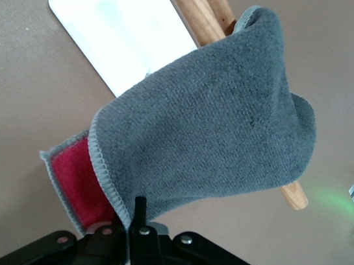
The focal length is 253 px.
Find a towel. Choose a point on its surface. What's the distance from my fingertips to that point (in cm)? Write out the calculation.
Where the fingertips would meet: pixel (132, 211), depth: about 16.4 cm
Towel: pixel (211, 134), depth: about 14.3 cm
Ahead = object depth - fingertip depth = 14.3 - 16.4 = -2.1 cm
Right of the fingertips: about 4.6 cm
Down from the fingertips: about -5.2 cm
Total distance = sqrt(ahead^2 + right^2 + down^2) = sqrt((-2.1)^2 + 4.6^2 + (-5.2)^2) = 7.3 cm
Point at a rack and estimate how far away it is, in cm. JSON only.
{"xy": [191, 0], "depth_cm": 17.0}
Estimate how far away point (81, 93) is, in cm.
23.3
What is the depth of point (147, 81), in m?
0.141
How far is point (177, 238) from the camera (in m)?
0.111
